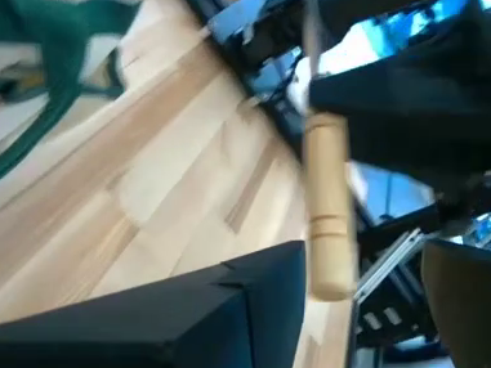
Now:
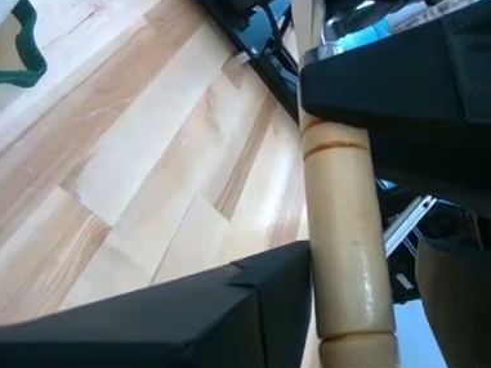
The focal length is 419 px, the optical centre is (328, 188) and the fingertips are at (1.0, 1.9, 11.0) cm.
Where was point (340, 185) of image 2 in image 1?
[325, 155]
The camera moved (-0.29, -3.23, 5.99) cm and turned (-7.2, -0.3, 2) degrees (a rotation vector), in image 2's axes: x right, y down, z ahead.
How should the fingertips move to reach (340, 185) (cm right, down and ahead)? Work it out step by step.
In image 1: (325, 155)
Lens distortion: small
Corrected for the turn = (325, 155) rotated by (7.2, 0.3, -2) degrees = (325, 101)
Shift in y = 101 − 185 = -84 px
Pixels from centre = 101 − 188 = -87 px
Depth = (focal length × move down − pixels from centre × move ahead) ÷ shift = (419 × (-3.23) − (-87) × 5.99) ÷ (-84) = (-1353.37 − (-521.13)) ÷ (-84) = -832.24 ÷ (-84) = 9.9 cm
Right of the camera = (x − centre x) × depth ÷ focal length = (340 − 328) × 9.9 ÷ 419 = 0.3 cm
Down from the camera = (y − centre y) × depth ÷ focal length = (185 − 188) × 9.9 ÷ 419 = -0.1 cm
From the fingertips = (right, down, depth) − fingertips = (0.3, -0.1, 9.9) − (1.0, 1.9, 11.0) = (-0.7, -2.0, -1.1) cm
If I closed now, would that point be between the fingertips? no
